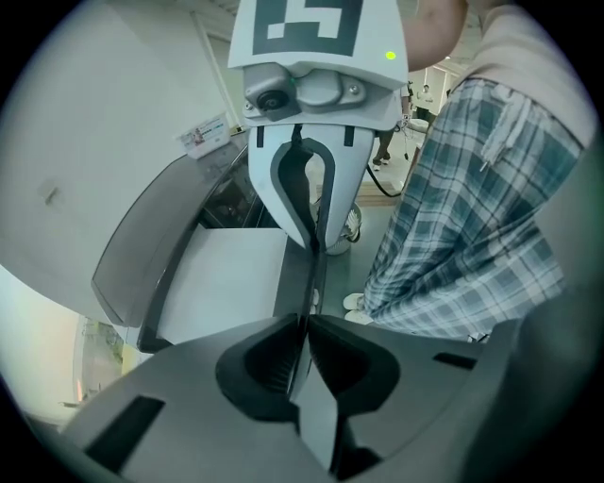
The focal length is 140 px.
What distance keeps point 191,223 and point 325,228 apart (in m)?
0.180

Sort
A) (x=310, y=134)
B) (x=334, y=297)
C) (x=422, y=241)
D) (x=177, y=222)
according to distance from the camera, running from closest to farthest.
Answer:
(x=310, y=134)
(x=177, y=222)
(x=422, y=241)
(x=334, y=297)

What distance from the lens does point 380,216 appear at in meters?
1.216

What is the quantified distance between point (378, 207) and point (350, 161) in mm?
1424

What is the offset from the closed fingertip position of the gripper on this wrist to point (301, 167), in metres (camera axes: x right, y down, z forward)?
(-0.007, -0.138, 0.036)

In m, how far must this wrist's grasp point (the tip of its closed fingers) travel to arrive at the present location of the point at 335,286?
0.905

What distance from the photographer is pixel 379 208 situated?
1.263 metres

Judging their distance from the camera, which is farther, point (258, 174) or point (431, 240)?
point (431, 240)

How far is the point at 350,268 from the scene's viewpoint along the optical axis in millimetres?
998

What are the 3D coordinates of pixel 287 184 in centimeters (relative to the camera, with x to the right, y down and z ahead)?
(-1.2, -5.7, 13.0)

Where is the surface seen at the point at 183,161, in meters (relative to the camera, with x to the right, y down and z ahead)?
(-0.392, -0.278, 0.358)

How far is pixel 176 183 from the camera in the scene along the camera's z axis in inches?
10.46

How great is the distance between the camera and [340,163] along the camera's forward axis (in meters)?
0.100

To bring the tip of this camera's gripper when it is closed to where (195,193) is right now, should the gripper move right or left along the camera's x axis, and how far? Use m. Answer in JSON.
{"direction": "left", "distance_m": 0.188}

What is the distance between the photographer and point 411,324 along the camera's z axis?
316 millimetres

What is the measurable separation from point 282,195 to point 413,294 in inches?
15.34

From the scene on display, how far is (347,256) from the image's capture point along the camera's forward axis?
1049 millimetres

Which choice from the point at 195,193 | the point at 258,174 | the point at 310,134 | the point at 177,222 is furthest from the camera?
the point at 195,193

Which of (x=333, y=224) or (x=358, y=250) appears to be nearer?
(x=333, y=224)

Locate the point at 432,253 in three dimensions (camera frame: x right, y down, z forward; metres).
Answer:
(0.283, 0.020, 0.239)

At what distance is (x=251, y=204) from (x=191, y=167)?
8.54 inches

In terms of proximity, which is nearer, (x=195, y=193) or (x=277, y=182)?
(x=277, y=182)

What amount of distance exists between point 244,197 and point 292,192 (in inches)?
7.88

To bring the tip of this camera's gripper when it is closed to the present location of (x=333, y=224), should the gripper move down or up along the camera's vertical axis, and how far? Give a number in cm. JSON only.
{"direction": "up", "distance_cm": 7.2}

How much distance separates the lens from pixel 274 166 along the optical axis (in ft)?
0.372

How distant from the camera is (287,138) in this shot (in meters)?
0.098

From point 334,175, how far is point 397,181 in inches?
79.91
